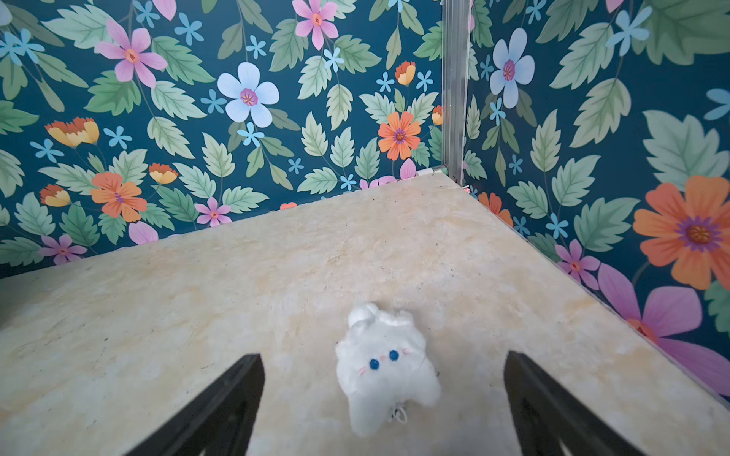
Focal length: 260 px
Along the approach axis only, how far from the fingertips to the white plush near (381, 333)? I need it in millimeters. 79 millimeters.
Give the lateral move that would center the gripper on the white plush. I need it in millimeters. Right by 8 millimeters.
